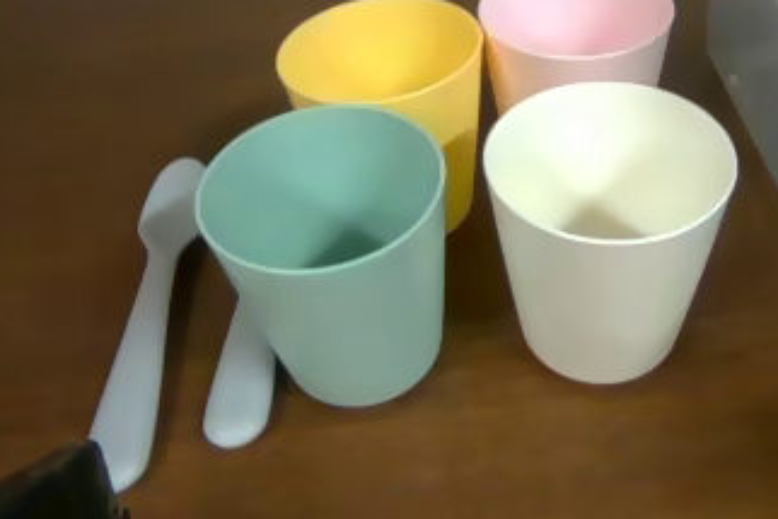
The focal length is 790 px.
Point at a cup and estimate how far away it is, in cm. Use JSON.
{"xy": [607, 160], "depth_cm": 27.8}
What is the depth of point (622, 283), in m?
0.223
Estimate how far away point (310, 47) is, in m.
0.307
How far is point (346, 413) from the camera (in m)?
0.273
